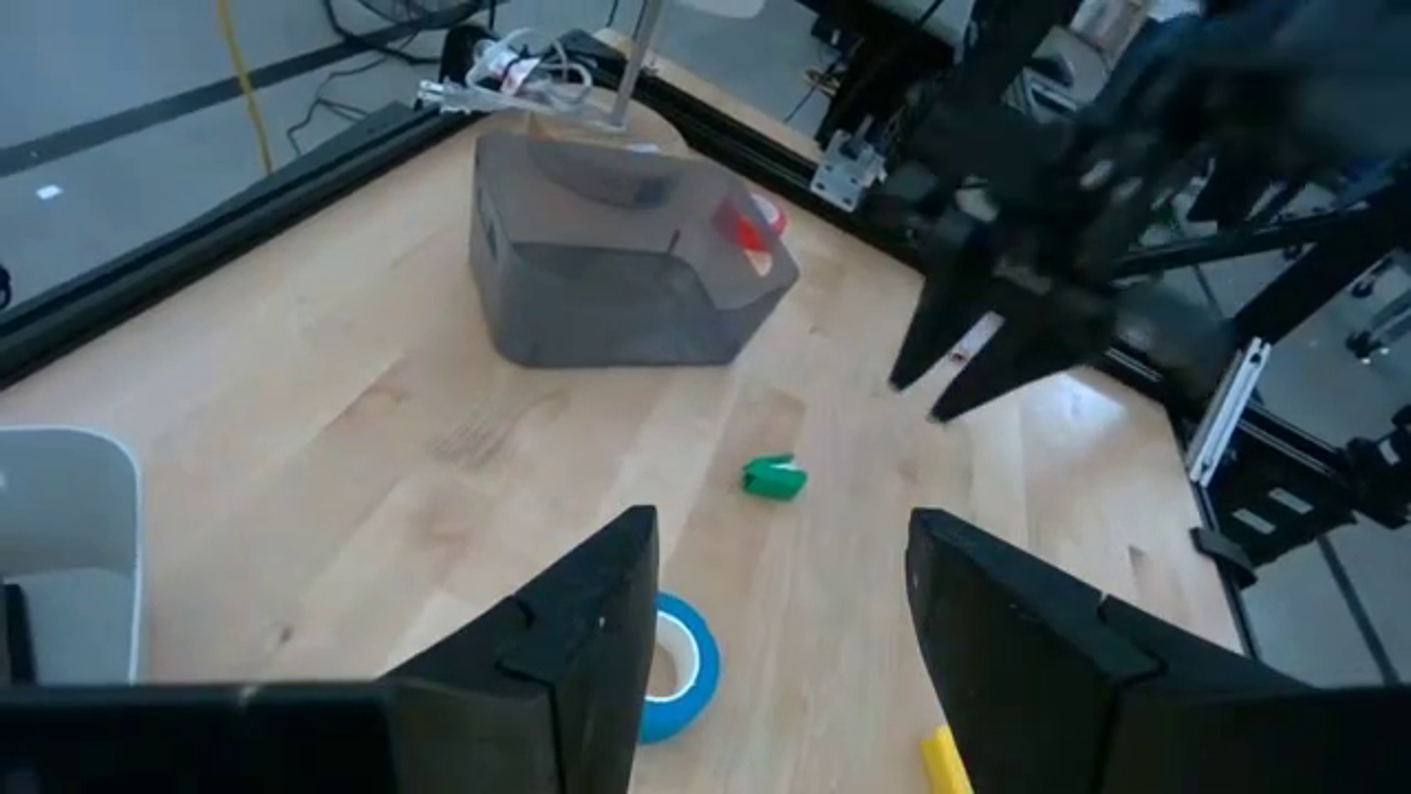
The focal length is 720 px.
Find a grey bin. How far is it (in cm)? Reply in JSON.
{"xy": [620, 279], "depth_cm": 41.8}
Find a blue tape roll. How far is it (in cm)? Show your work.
Location: (684, 631)
Endpoints: (676, 733), (692, 610)
Size in pixels = sqrt((692 - 676)^2 + (733 - 610)^2) = 124 px
True size: about 5.5 cm
Depth = focal length * true size / size in pixels = 720 * 5.5 / 124 = 31.9 cm
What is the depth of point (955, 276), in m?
0.35
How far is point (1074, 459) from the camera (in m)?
0.61
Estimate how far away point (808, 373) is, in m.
0.55
